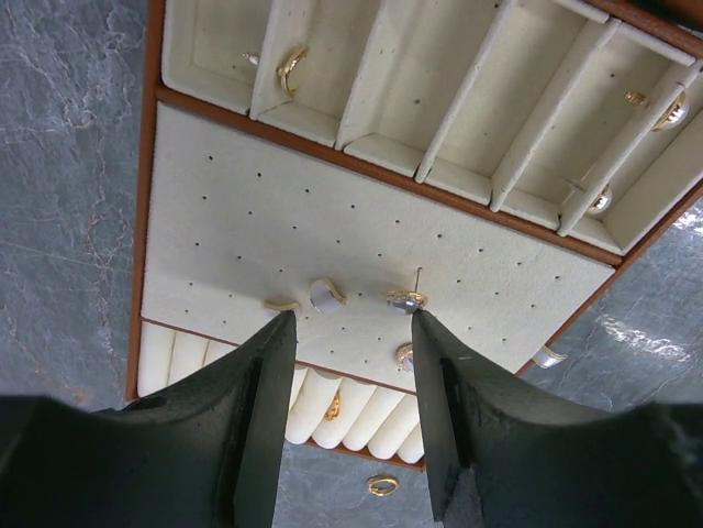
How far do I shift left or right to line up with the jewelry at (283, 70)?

18 millimetres to the left.

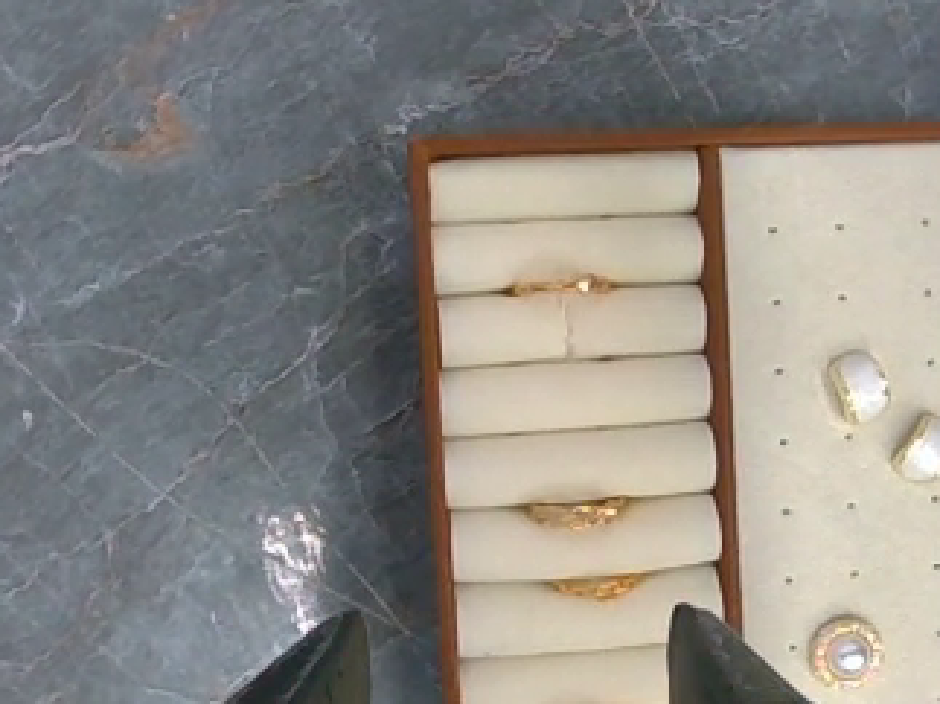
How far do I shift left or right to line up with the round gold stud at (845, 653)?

70 millimetres to the right.

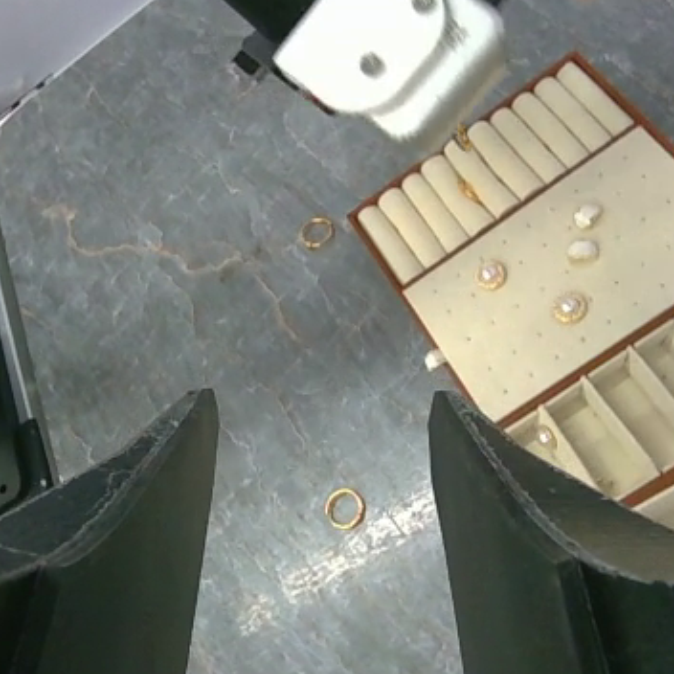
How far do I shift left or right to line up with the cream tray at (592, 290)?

128 millimetres to the right.

